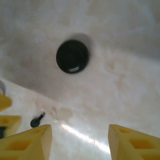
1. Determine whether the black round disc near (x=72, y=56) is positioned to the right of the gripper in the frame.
No
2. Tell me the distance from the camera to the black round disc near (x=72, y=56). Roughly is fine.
Depth: 18cm.
